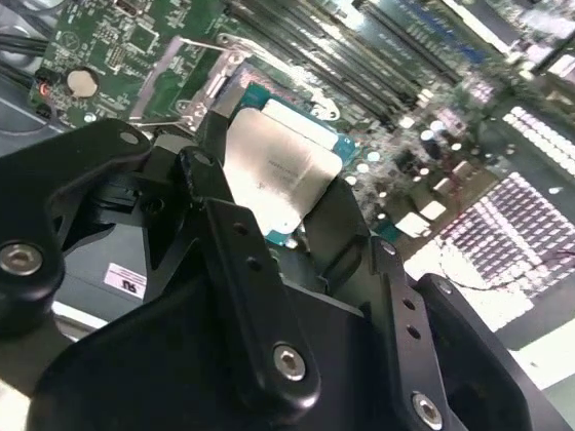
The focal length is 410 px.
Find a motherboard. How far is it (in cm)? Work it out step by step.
Location: (395, 42)
Opposite edges: (36, 81), (526, 81)
Apparent size = 526 - 36 = 490 px
True size ≈ 29.5 cm
Distance from the camera = focal length · true size / apparent size = 410 · 29.5 / 490 = 24.7 cm
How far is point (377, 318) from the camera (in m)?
0.088
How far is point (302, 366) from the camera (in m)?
0.063
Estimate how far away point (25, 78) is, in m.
0.298
